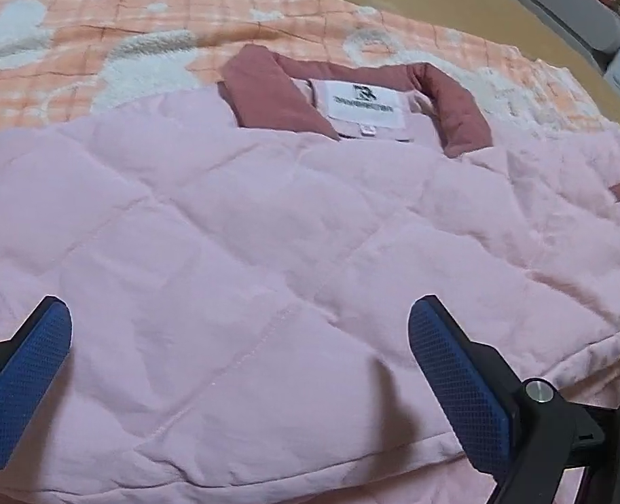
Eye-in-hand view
Question: Estimate how far from the lens the spot at <86, 406> is. Measure in mm. No need to be exact.
Answer: 119 millimetres.

Question: Estimate how far from the lens the spot at <419, 328> is. Measure in mm. No need to be exact.
Answer: 122 millimetres.

Question: Estimate how far from the lens the spot at <176, 371> is. Measure in mm. No need to be exact.
Answer: 134 millimetres.

Question: Estimate how far from the lens the spot at <195, 13> is. Measure in mm. No need to be exact.
Answer: 384 millimetres.

Question: Estimate how far from the lens the spot at <43, 3> is. Measure in mm. No need to be exact.
Answer: 334 millimetres.

Question: Estimate how far from the lens the spot at <241, 502> is. Measure in mm. No need to be exact.
Answer: 119 millimetres.

Question: Give me the depth of the spot at <155, 72>. Measure in mm. No need to be exact.
Answer: 316 millimetres.

Question: The spot at <43, 3> from the spot at <195, 13>, distance? Measure in mm. No need to be exact.
Answer: 181 millimetres.

